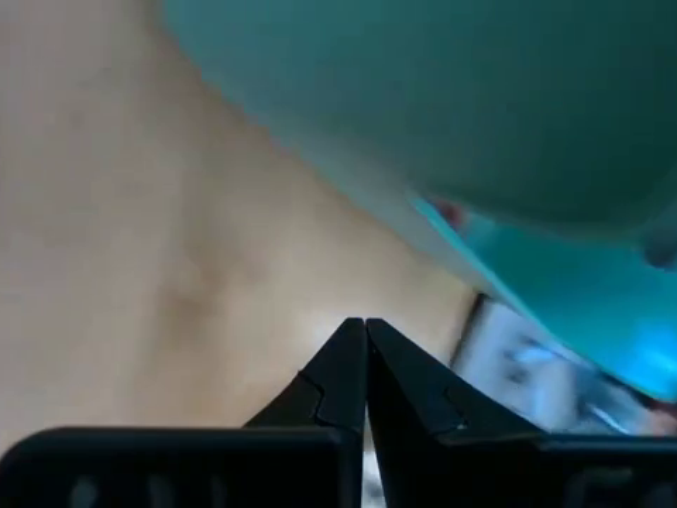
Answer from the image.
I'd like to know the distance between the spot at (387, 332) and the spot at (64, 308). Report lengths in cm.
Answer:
About 9 cm.
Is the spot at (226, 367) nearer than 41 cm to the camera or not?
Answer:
yep
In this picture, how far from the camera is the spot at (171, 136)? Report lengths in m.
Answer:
It's about 0.13 m away.
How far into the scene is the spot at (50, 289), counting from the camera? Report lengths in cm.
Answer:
Roughly 12 cm.
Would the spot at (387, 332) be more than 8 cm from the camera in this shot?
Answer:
yep
